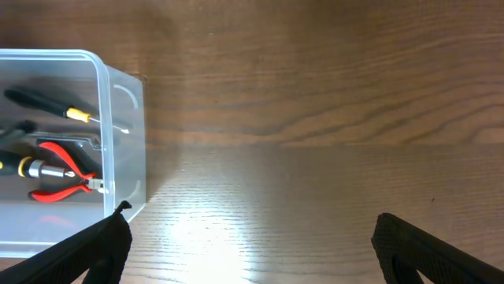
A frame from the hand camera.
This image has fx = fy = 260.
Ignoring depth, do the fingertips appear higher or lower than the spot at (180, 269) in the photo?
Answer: higher
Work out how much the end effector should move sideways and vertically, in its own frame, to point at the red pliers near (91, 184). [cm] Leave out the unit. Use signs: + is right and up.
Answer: -19.8, -10.9
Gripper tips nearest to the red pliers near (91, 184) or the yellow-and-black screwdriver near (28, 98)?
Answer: red pliers
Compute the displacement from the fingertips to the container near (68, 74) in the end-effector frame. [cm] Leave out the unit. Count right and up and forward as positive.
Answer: -22.5, +1.6, +24.5
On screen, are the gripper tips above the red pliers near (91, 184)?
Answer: no
